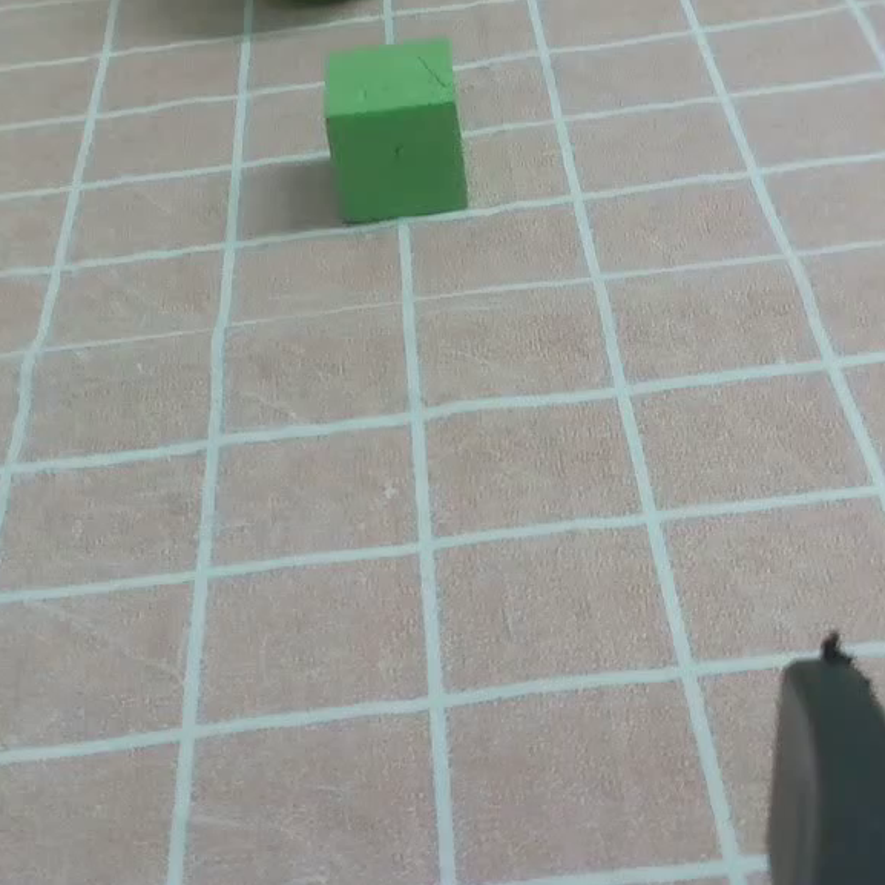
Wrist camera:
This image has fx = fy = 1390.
> Grasp planning: width of the green cube at 393,88 (cm)? Leave out the unit.
3.4
